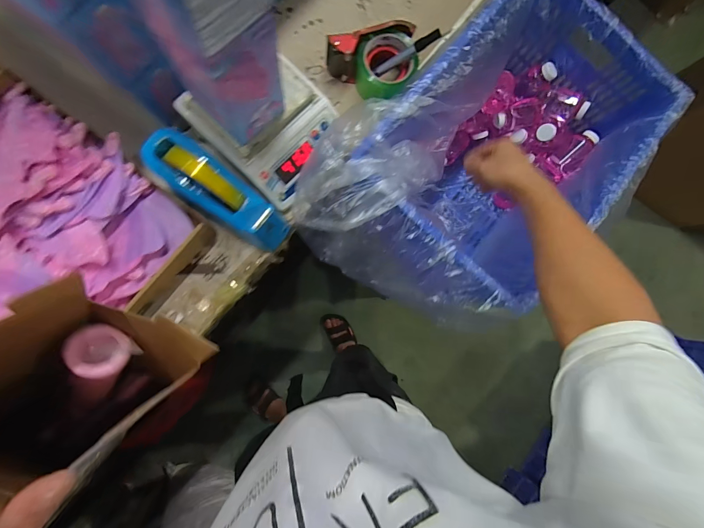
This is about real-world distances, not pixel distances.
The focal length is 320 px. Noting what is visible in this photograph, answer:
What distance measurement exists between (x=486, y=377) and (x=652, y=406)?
1150 millimetres

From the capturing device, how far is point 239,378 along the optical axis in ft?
3.694

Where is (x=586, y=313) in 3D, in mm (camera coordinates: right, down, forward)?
(213, 45, 288)

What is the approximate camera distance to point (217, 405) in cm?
109.1

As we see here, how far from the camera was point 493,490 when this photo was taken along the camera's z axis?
291mm

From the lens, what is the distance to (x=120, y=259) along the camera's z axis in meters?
0.441

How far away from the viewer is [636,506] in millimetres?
153

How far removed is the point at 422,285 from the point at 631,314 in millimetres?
250

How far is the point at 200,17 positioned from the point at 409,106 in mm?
302

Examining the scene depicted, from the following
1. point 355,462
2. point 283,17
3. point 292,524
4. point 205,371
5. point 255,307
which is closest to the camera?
point 292,524

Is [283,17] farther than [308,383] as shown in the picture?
No

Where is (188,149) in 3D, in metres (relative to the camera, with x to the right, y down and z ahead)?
(-0.222, -0.156, 0.430)

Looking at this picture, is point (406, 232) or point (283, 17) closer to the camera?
point (406, 232)

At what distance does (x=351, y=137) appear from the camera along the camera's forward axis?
1.409 ft

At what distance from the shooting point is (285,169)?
49.8 cm

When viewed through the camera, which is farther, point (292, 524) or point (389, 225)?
point (389, 225)

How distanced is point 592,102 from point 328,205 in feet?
1.955

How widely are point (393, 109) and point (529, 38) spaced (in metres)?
0.400

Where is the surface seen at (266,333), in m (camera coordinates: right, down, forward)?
(-0.312, 0.255, 1.160)

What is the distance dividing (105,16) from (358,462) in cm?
50.7

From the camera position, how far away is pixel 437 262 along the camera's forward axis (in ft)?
1.534

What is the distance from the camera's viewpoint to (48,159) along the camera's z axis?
41.8 centimetres

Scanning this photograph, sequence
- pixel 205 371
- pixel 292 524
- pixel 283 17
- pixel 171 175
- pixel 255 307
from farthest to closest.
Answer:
1. pixel 255 307
2. pixel 205 371
3. pixel 283 17
4. pixel 171 175
5. pixel 292 524
